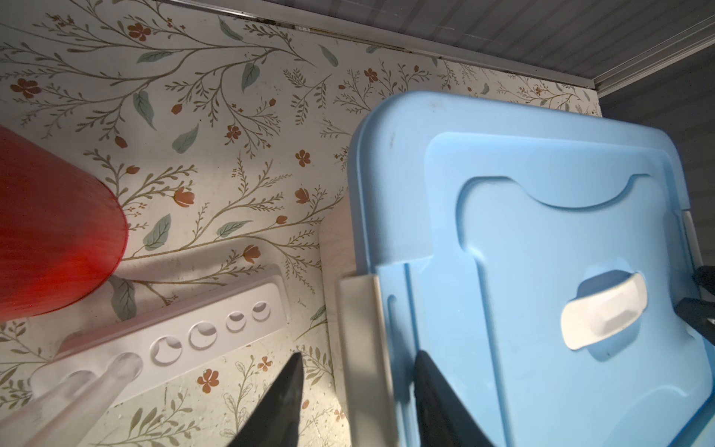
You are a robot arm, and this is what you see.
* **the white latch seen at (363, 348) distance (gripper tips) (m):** 0.008
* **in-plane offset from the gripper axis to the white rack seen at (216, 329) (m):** 0.100 to the left, then 0.057 down
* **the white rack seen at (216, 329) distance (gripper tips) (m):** 0.135
